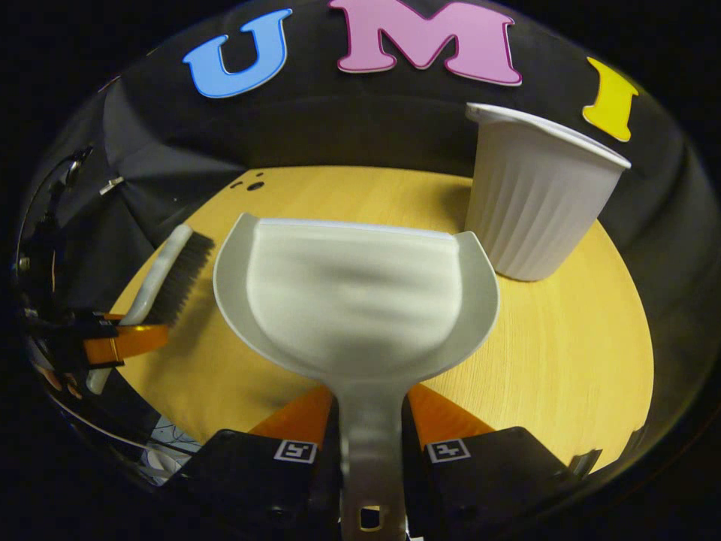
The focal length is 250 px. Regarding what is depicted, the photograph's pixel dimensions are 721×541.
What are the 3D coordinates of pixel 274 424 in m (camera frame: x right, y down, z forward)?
(-0.041, 0.080, 0.084)

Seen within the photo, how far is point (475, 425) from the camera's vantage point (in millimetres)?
76

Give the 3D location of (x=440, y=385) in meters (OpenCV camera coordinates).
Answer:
(0.086, 0.141, 0.222)

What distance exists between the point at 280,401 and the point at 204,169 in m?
0.94

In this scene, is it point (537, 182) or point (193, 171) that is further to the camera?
point (193, 171)

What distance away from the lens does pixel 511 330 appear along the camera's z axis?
256 millimetres

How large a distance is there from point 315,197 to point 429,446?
56.4 cm

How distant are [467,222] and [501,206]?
0.11 m

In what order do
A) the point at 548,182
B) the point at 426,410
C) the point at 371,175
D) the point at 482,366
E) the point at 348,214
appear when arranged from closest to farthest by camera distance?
the point at 426,410, the point at 548,182, the point at 482,366, the point at 348,214, the point at 371,175

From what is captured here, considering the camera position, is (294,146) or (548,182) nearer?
(548,182)

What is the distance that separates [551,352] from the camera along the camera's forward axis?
0.22 meters

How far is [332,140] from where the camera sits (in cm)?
58.0

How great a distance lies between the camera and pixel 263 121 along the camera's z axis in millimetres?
533

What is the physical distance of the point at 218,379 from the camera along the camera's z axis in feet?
0.77

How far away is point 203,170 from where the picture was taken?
2.326ft

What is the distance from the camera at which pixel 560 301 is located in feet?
0.89

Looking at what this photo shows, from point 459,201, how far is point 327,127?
411 millimetres

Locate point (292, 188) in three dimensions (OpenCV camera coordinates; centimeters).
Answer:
(-18.4, -25.2, 59.6)

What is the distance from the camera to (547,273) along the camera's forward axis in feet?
0.93

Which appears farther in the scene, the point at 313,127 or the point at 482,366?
the point at 313,127

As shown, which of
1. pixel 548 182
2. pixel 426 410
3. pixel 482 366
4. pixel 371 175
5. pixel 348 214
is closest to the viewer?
pixel 426 410

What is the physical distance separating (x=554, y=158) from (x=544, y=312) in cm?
23.8

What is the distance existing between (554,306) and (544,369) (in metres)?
0.12
